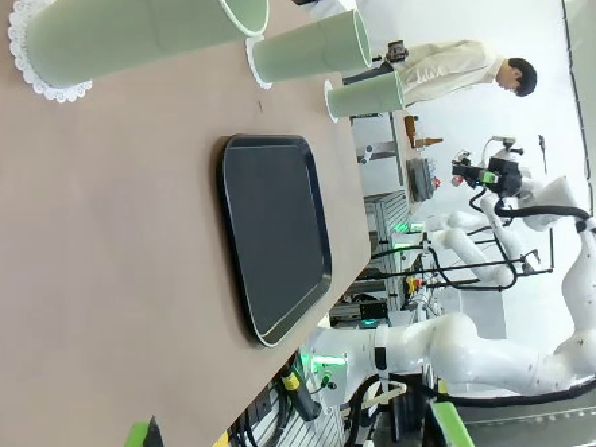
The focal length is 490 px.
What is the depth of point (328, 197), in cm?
105.2
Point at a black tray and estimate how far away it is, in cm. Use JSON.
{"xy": [267, 174], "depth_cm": 70.5}
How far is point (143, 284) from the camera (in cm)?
40.1
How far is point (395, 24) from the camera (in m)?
3.250
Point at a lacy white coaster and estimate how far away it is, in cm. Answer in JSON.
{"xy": [33, 0], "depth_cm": 29.0}
